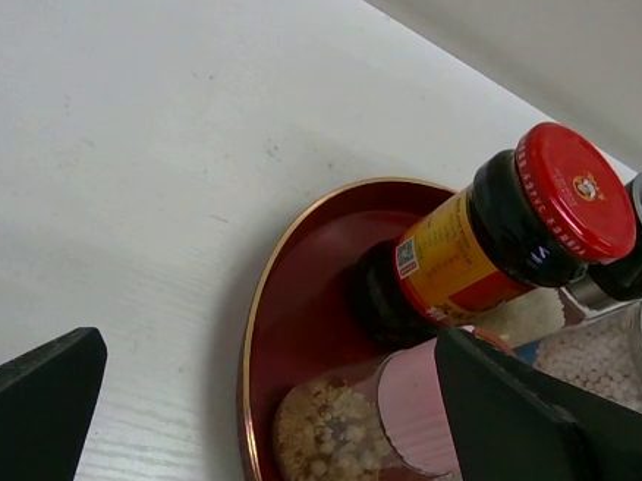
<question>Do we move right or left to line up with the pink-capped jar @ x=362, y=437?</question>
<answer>My answer: right.</answer>
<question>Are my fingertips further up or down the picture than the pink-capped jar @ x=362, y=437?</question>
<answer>The fingertips are further up in the picture.</answer>
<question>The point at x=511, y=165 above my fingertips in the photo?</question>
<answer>Yes.</answer>
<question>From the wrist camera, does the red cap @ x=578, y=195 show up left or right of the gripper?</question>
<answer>right</answer>
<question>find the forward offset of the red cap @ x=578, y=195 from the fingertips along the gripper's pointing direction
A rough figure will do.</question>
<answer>The red cap @ x=578, y=195 is 4 inches ahead.</answer>
